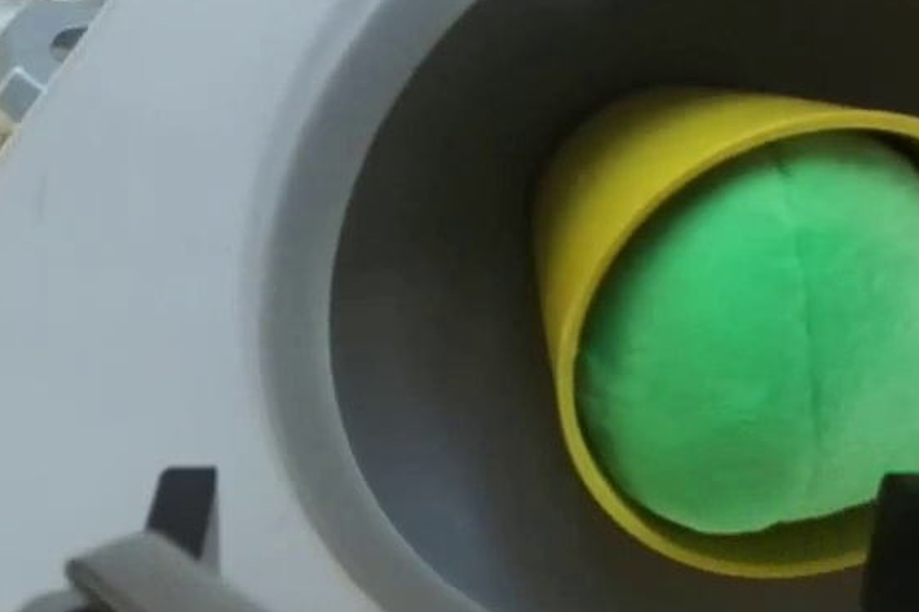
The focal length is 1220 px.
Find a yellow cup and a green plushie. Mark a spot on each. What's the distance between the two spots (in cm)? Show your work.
Yellow cup: at (671, 133), depth: about 18.5 cm
Green plushie: at (788, 304), depth: about 17.0 cm
Difference across the image: about 2.9 cm
Depth difference = 18.5 - 17.0 = 1.5 cm
Straight-line distance = sqrt(difference across the image^2 + depth difference^2) = sqrt(2.9^2 + 1.5^2) = 3.3 cm
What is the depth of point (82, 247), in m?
0.198
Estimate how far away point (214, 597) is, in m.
0.112
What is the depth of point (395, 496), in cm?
21.7
